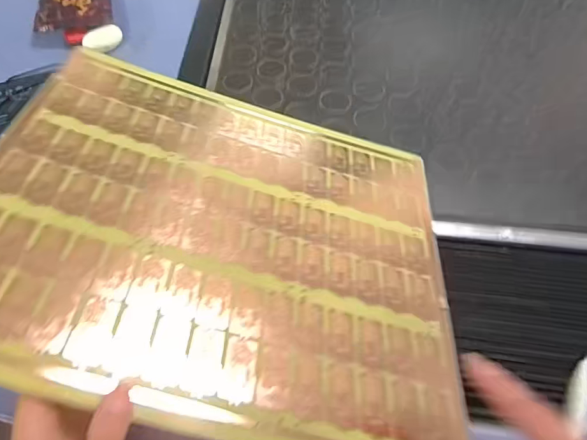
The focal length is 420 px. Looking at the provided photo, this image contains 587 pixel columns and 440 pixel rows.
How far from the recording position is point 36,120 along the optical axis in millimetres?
346

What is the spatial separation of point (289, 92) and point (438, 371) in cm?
37.9

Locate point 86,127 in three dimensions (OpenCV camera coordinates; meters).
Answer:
(-0.194, -0.086, 0.366)

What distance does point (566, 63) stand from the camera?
0.620 metres

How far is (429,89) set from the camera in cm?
59.0

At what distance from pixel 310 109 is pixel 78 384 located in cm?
41.9

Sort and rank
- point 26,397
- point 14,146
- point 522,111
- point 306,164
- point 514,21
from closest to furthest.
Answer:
point 26,397, point 14,146, point 306,164, point 522,111, point 514,21

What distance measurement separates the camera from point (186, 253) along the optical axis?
33.4cm

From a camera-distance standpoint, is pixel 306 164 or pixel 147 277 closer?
pixel 147 277

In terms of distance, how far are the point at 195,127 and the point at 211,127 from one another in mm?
18

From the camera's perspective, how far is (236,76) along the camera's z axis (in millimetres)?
579

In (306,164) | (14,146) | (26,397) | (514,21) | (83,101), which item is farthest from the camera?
(514,21)

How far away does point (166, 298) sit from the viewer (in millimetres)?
306

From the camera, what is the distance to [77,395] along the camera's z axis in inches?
9.67

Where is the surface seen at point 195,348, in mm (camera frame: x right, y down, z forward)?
(-70, 91, 295)

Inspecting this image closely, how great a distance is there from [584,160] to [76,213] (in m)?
0.565

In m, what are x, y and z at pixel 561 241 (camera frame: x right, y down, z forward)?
(0.276, 0.021, 0.491)

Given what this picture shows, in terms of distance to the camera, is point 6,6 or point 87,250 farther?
point 6,6

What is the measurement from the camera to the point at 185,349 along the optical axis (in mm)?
291

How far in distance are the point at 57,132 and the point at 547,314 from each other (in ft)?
1.653

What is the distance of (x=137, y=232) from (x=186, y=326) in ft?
0.284

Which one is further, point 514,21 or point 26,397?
point 514,21

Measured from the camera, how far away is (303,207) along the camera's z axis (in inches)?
16.44
